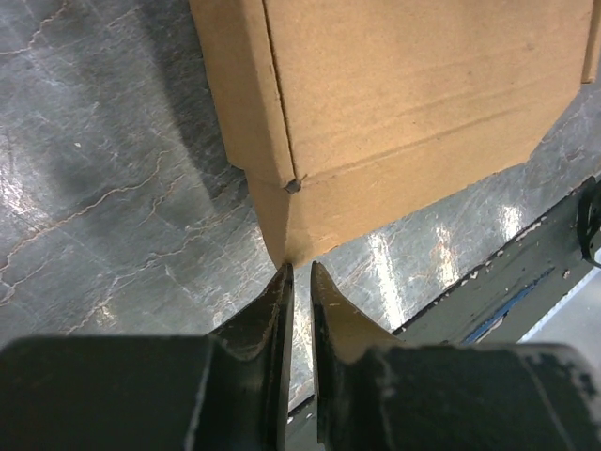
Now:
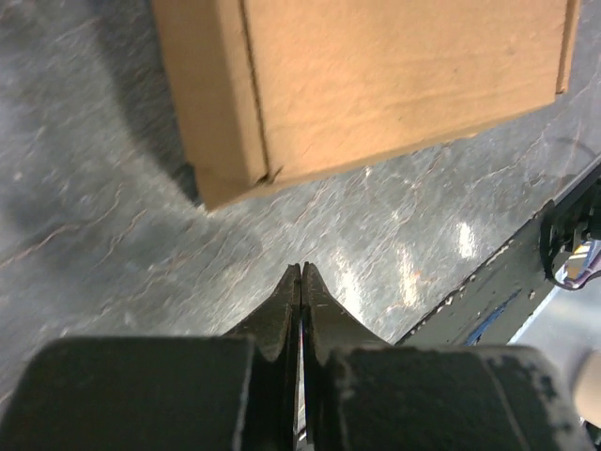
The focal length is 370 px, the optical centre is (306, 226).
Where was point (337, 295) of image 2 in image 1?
[358, 264]
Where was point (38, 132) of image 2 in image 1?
[94, 106]
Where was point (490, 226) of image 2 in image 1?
[520, 202]
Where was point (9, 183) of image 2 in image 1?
[71, 151]
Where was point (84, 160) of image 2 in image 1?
[130, 131]
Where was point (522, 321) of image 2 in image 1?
[555, 301]
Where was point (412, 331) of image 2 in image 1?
[435, 302]
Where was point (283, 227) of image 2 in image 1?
hidden
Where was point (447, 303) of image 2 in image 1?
[472, 276]
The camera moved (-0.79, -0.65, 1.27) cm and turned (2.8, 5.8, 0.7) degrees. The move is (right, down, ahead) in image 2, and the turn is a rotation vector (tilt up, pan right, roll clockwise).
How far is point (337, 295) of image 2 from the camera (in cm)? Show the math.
Match in image 1: (358, 264)
Lens distortion: small
With the camera's turn undone = (358, 264) rotated by (-2.8, -5.8, -0.7) degrees = (321, 282)
Parallax in x = 321 - 337 = -16 px
Pixels from centre = 321 - 306 = 15 px
Depth = (focal length * move right - pixels from centre * move ahead) / parallax = (370 * (-0.79) - 15 * 1.27) / (-16) = (-292.3 - 19.05) / (-16) = -311.35 / (-16) = 19.5 cm
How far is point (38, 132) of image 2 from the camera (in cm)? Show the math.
Match in image 1: (94, 106)
Lens distortion: small
With the camera's turn undone = (94, 106) rotated by (-2.8, -5.8, -0.7) degrees = (43, 121)
Parallax in y = 121 - 132 = -11 px
Pixels from centre = 121 - 226 = -105 px
Depth = (focal length * move down - pixels from centre * move ahead) / parallax = (370 * (-0.65) - (-105) * 1.27) / (-11) = (-240.5 - (-133.35)) / (-11) = -107.15 / (-11) = 9.7 cm
